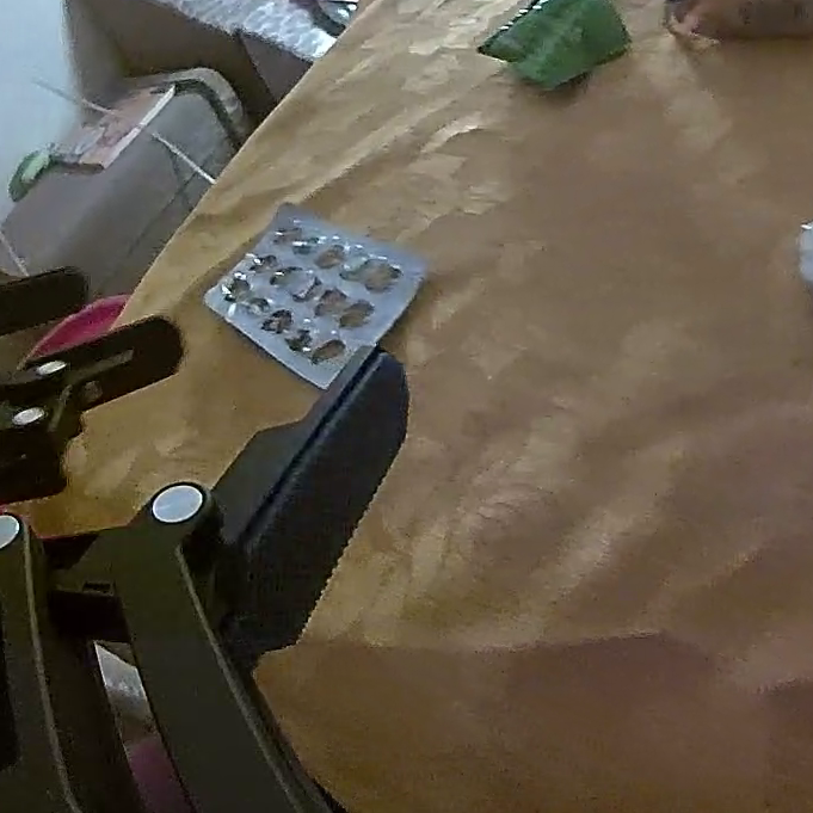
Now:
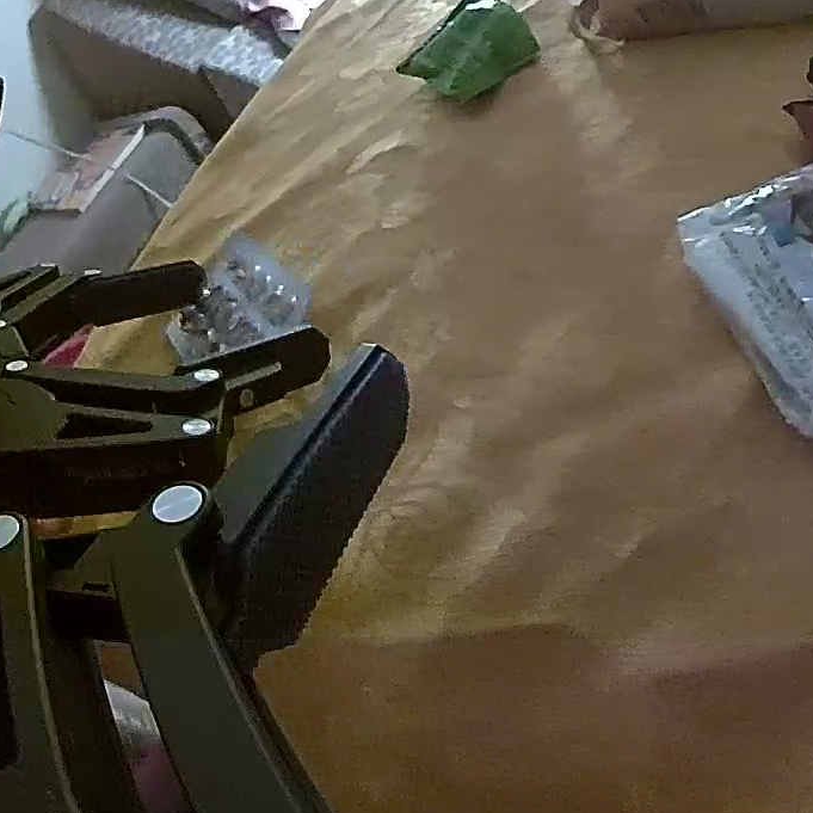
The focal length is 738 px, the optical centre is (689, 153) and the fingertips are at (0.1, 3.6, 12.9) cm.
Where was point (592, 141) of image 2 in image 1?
[692, 140]
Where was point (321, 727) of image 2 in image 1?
[393, 737]
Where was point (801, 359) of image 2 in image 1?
out of view
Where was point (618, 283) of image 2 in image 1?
[725, 287]
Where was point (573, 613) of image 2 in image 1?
[678, 623]
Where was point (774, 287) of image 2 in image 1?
out of view
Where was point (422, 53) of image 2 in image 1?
[505, 34]
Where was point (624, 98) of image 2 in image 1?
[724, 98]
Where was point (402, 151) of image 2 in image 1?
[483, 134]
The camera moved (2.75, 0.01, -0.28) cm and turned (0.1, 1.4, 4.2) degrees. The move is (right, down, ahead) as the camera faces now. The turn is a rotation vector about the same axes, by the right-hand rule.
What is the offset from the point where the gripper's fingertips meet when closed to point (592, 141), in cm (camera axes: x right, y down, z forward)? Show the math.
Match in image 1: (692, 140)
Lens distortion: small
Without the rotation = (692, 140) rotated by (-0.1, -1.4, -4.2) degrees = (673, 142)
Shift in x = 673 - 592 = 81 px
Pixels from centre = 673 - 689 = -16 px
Depth = (focal length * move right - pixels from centre * move ahead) / shift = (738 * 2.75 - (-16) * (-0.28)) / 81 = (2029.5 - 4.48) / 81 = 2025.02 / 81 = 25.0 cm
Right of the camera = (x - centre x) * depth / focal length = (592 - 689) * 25.0 / 738 = -3.3 cm
Down from the camera = (y - centre y) * depth / focal length = (141 - 153) * 25.0 / 738 = -0.4 cm
Offset = (right, down, depth) - fingertips = (-3.3, -0.4, 25.0) - (0.1, 3.6, 12.9) = (-3.4, -4.0, 12.1) cm
If I closed now, would that point be between the fingertips? no
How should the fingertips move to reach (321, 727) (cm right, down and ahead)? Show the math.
Match in image 1: (393, 737)
Lens distortion: too large to triangulate
Depth by eye: about 11.7 cm
Right of the camera: about -8.7 cm
Down from the camera: about 13.5 cm
Offset = (right, down, depth) - fingertips = (-8.7, 13.5, 11.7) - (0.1, 3.6, 12.9) = (-8.8, 9.9, -1.2) cm
If I closed now, would that point be between the fingertips? no
